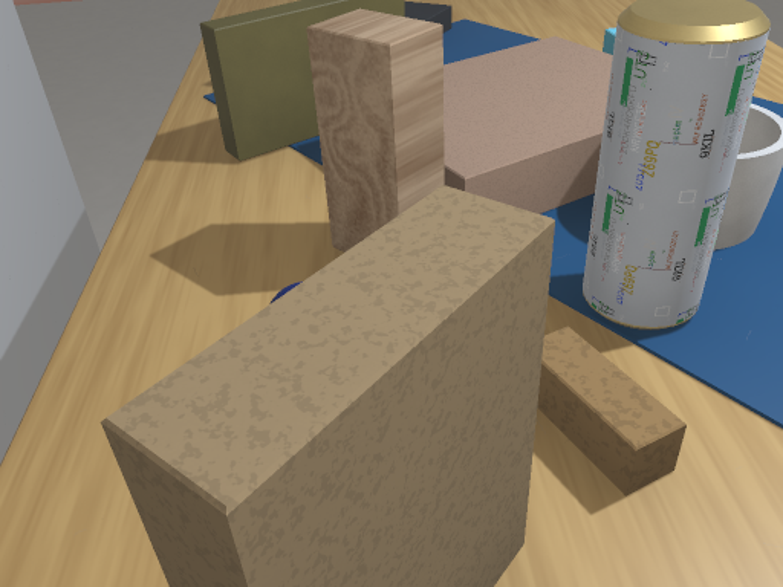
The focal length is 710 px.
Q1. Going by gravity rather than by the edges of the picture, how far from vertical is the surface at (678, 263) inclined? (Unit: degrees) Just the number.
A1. 0

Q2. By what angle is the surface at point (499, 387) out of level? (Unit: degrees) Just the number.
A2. 90

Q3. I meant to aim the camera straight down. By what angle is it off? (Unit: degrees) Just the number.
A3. 54

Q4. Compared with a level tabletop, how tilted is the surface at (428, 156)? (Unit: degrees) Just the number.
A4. 90

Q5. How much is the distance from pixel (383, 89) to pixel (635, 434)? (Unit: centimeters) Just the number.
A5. 17.7

